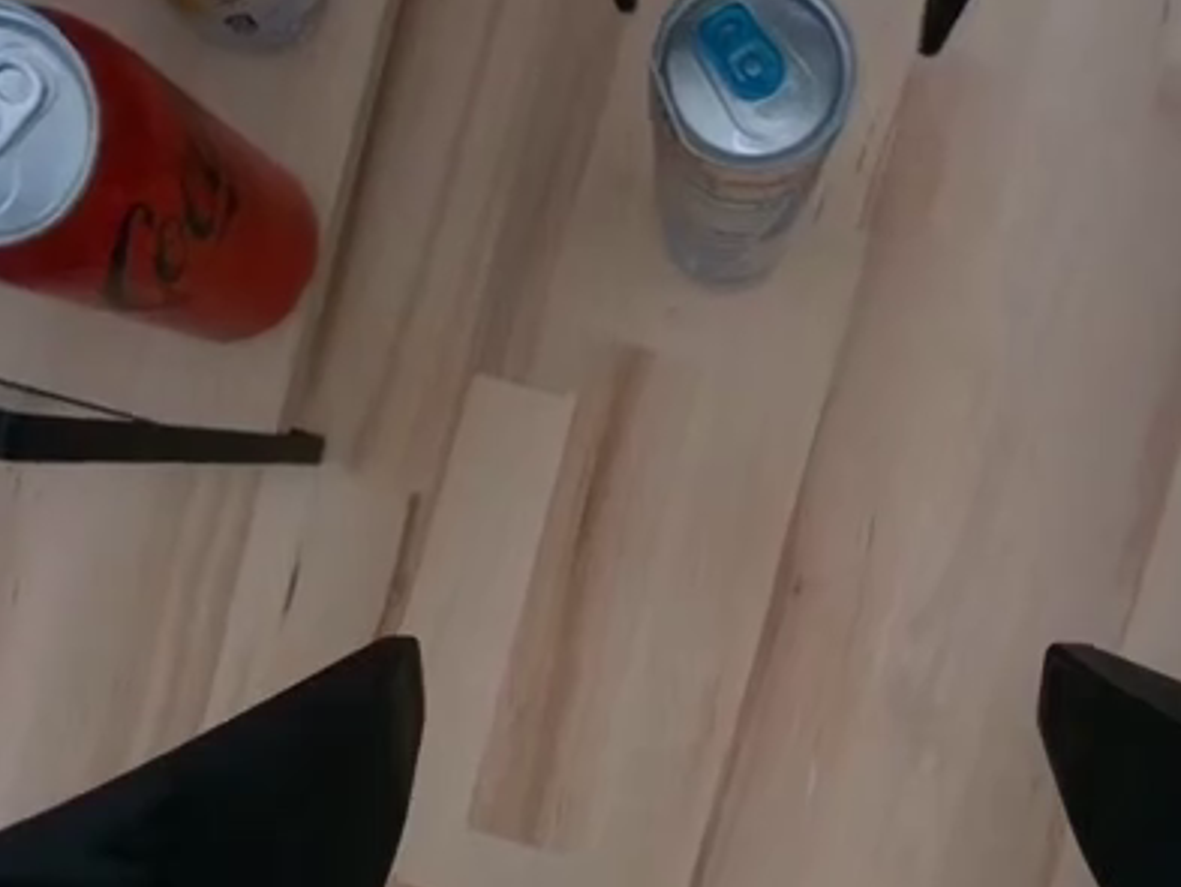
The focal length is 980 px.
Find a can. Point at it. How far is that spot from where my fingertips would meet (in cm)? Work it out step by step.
Where the fingertips would meet: pixel (757, 696), depth ≈ 11.0 cm
Can: pixel (103, 199), depth ≈ 21.7 cm
Forward = object depth − fingertip depth = 21.7 − 11.0 = 10.7 cm
Right of the fingertips ≈ -13.7 cm
Down from the fingertips ≈ -9.2 cm
Total distance = √(forward² + right² + down²) = √(10.7² + (-13.7)² + (-9.2)²) = 19.7 cm
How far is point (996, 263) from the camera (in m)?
0.374
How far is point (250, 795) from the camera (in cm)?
6.8
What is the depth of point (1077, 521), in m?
0.379
